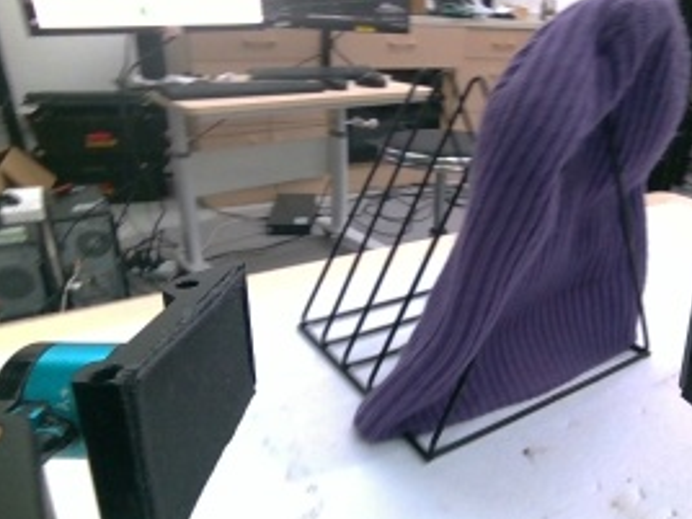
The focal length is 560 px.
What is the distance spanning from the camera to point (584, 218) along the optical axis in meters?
0.317

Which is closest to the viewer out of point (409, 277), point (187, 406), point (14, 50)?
point (187, 406)

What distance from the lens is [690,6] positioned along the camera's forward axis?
1.245 meters

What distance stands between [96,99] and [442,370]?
8.895 feet

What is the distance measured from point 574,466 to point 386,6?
194.0 cm

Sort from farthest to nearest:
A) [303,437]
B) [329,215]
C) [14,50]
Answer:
[14,50] > [329,215] > [303,437]

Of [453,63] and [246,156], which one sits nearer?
[246,156]

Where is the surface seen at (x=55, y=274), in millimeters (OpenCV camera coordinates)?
(-739, 41, 1535)

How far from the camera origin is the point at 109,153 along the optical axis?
2.697 meters

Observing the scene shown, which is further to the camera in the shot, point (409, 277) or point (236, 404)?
point (409, 277)

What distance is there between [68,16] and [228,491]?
1.573 meters

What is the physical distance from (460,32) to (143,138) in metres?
1.625

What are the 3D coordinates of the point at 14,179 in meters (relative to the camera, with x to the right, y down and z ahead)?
(-1.243, -0.302, 2.279)

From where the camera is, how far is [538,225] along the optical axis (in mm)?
226

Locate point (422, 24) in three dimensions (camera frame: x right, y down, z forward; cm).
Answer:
(37.7, -114.5, 271.8)

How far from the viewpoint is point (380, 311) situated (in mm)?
440

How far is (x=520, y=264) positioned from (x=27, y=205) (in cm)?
158.5

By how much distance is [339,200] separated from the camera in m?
2.212

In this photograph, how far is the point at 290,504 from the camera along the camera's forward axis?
0.880 ft

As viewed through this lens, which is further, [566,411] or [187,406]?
[566,411]

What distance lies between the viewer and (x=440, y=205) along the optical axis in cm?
146.4

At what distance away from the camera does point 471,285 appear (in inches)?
9.60

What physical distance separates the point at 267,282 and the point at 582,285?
27.7 cm
